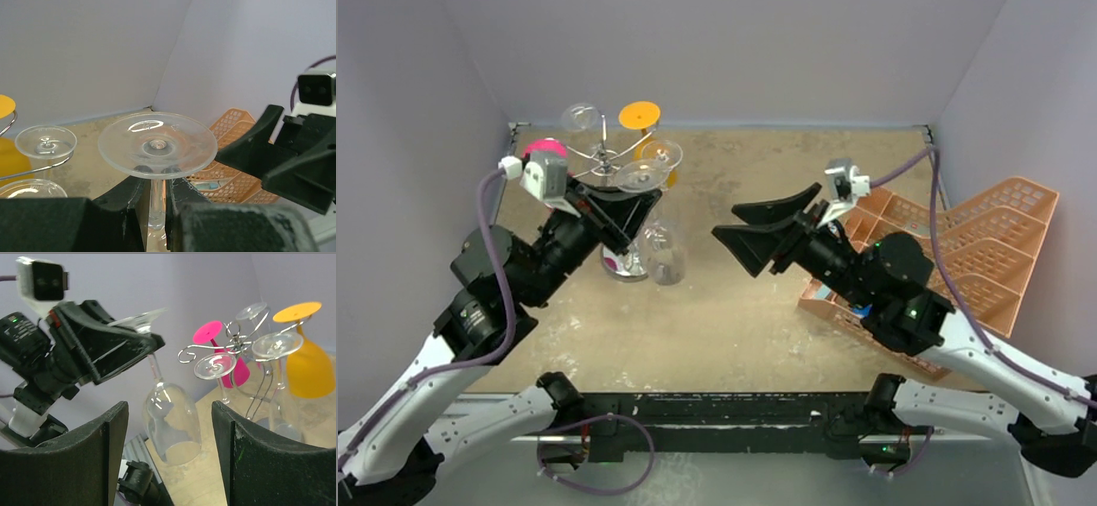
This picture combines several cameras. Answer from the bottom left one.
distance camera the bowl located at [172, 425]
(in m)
approx. 0.234 m

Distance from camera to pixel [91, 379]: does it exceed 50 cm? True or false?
false

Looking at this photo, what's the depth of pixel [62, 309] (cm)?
approx. 22.8 cm

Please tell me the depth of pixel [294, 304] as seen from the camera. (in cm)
approx. 74.4 cm

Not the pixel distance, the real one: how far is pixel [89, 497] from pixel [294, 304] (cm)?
approx. 88.4 cm

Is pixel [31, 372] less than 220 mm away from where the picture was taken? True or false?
false

